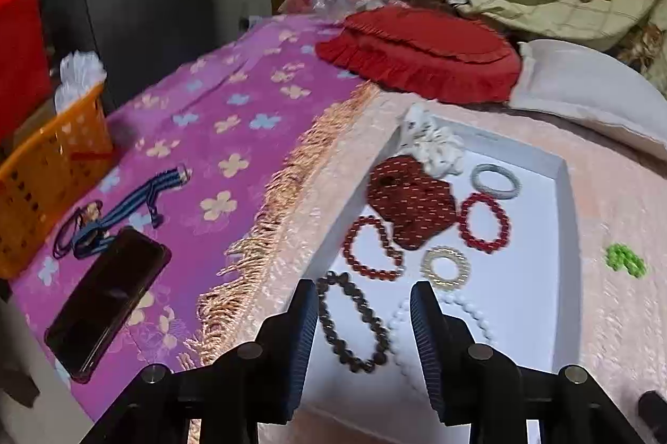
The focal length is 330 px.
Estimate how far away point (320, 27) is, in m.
0.690
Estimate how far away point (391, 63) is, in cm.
47.6
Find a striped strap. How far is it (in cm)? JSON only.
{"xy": [135, 200], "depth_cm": 30.7}
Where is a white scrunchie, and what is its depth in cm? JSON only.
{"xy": [433, 140], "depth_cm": 35.2}
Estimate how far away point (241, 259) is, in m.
0.273
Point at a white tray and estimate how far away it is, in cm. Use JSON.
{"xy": [537, 249], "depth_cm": 28.4}
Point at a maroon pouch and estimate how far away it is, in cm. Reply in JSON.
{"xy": [412, 199], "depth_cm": 28.1}
